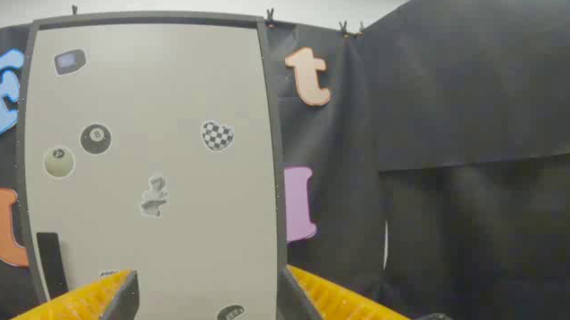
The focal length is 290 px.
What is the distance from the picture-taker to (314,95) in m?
1.11

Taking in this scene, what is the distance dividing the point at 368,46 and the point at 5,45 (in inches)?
54.55

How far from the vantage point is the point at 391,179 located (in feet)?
3.43

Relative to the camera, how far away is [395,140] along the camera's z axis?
38.25 inches

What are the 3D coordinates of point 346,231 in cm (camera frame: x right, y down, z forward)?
(25.8, 31.7, 110.6)

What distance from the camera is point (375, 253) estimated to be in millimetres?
1078

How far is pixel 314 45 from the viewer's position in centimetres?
114.3

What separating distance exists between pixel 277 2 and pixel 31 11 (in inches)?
50.23

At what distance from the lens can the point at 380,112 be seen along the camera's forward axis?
102.3 centimetres

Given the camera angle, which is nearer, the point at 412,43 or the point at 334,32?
the point at 412,43

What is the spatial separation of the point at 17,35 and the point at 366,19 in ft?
5.72

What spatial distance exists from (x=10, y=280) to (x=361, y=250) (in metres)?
1.34

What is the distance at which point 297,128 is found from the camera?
1106mm

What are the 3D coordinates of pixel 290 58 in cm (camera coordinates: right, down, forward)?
(4.3, -45.4, 109.0)

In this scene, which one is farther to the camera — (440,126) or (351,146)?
(351,146)

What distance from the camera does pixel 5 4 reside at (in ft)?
2.46

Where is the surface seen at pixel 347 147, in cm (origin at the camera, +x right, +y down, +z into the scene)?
(24.7, -5.2, 111.2)

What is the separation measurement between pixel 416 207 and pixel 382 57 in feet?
1.97

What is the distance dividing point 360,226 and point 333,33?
92.4cm

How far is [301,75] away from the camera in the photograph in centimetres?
109.7
